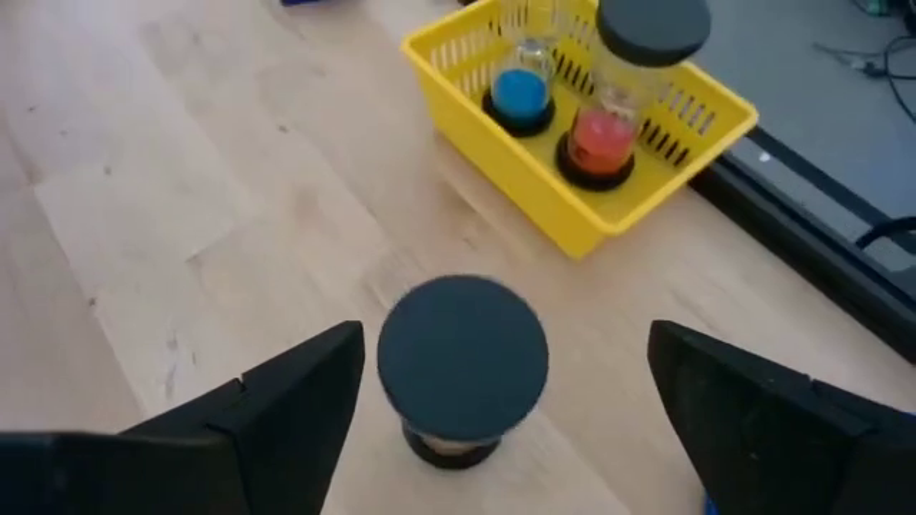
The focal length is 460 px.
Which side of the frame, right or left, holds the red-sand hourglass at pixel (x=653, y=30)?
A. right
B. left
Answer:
A
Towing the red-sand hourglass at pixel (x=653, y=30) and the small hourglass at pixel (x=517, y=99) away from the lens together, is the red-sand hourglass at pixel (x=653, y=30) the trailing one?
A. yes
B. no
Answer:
A
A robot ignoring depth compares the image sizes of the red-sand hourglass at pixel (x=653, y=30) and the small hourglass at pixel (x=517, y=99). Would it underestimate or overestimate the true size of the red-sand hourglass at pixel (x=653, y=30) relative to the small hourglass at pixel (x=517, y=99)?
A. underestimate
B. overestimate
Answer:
B
